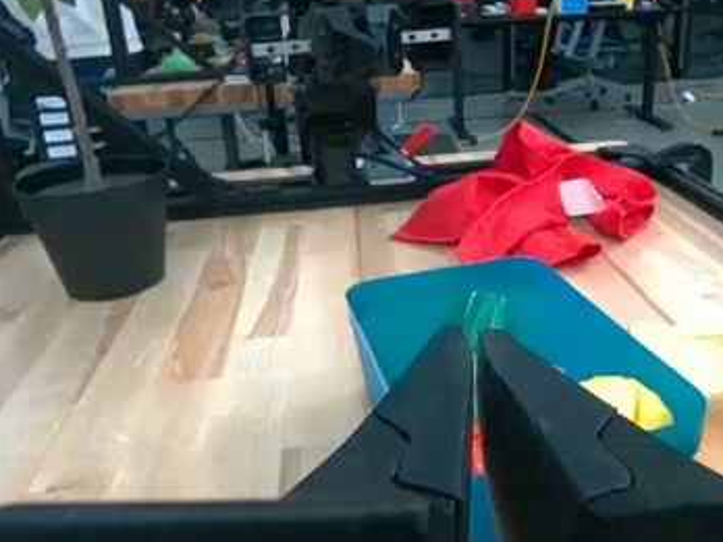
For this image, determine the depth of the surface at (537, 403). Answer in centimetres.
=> 7.7 cm
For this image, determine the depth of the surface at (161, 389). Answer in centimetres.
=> 44.5 cm
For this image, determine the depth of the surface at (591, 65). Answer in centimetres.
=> 483.0 cm
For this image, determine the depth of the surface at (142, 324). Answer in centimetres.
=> 53.1 cm
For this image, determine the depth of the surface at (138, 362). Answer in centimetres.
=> 47.9 cm
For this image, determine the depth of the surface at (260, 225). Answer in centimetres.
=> 72.1 cm
